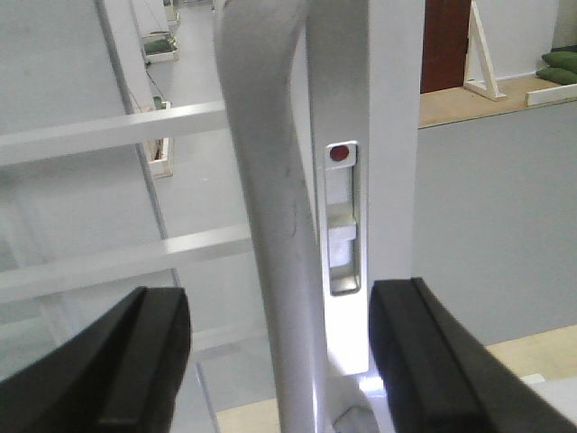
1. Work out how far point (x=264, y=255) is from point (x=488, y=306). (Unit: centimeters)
146 cm or so.
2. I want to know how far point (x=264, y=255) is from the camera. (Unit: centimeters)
Point (x=264, y=255) sits about 15 cm away.
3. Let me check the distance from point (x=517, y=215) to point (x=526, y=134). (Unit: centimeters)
Roughly 81 cm.
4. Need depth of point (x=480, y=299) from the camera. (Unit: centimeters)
Its depth is about 144 cm.
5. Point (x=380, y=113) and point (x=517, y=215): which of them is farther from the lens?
The more distant is point (x=517, y=215).
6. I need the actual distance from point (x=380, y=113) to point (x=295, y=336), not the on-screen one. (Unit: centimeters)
Best guess: 13 cm.
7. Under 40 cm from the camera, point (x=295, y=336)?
Yes
